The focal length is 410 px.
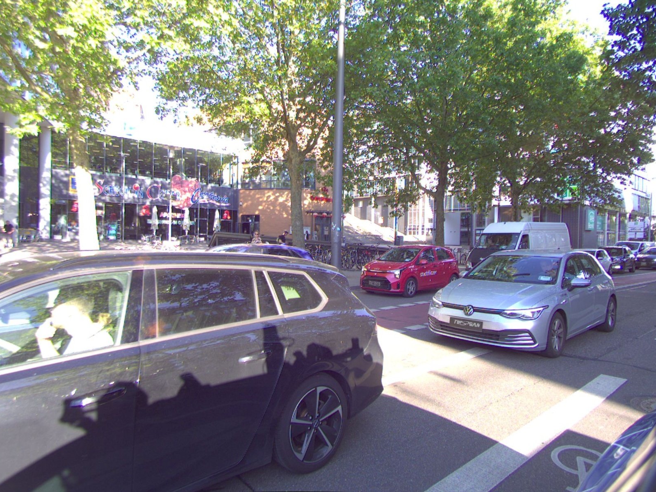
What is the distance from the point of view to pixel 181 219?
41490 millimetres

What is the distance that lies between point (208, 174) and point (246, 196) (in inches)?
190

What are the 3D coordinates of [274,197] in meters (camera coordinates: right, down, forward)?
(-6.04, -5.21, 44.72)

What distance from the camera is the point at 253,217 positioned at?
48590 mm

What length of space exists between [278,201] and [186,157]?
13.1 m

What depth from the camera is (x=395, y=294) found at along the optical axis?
11.9 meters

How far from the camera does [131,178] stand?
3808 centimetres

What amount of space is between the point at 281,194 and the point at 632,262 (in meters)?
30.7

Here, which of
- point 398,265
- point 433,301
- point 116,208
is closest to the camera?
point 433,301

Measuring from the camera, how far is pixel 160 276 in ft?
7.58

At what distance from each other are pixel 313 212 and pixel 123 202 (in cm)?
1894

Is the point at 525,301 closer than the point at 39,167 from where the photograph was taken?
Yes

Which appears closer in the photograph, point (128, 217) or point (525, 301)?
point (525, 301)

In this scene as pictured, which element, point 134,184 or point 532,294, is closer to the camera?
point 532,294

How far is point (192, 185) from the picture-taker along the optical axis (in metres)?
42.1

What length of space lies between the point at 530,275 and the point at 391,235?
200 feet

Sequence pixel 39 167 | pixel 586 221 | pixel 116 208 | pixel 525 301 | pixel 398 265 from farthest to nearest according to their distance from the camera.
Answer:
pixel 586 221 → pixel 116 208 → pixel 39 167 → pixel 398 265 → pixel 525 301

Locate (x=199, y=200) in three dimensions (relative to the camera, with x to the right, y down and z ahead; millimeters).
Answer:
(-13781, -4733, 42815)

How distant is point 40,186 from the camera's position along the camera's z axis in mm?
32203

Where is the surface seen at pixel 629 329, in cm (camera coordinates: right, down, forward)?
(538, 143, 773)

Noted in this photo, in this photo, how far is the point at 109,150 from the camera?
44030mm

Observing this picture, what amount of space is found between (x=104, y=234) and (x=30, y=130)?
1170 inches

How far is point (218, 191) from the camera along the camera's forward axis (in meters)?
44.2
